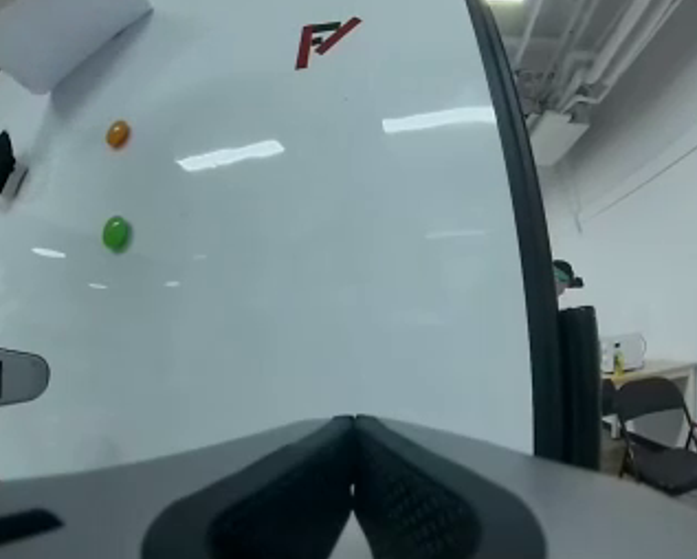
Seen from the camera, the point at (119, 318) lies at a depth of 26.6 cm.
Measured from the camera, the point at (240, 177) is 25.8 cm away.
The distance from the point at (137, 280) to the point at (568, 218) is 433.8 cm.
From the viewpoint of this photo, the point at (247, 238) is 24.7 cm away.
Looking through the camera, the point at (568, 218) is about 349.4 cm away.
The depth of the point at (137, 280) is 26.7 cm.
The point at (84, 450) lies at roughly 25.8 cm from the camera.
